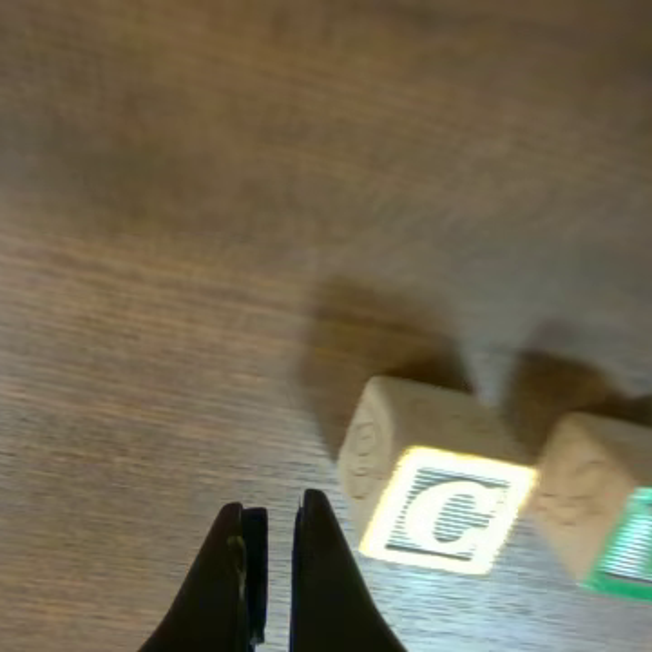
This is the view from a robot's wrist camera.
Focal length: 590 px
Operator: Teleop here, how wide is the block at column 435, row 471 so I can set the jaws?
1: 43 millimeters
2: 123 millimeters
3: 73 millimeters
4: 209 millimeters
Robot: 1
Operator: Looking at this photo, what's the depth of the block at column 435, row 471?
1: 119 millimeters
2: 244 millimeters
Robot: 1
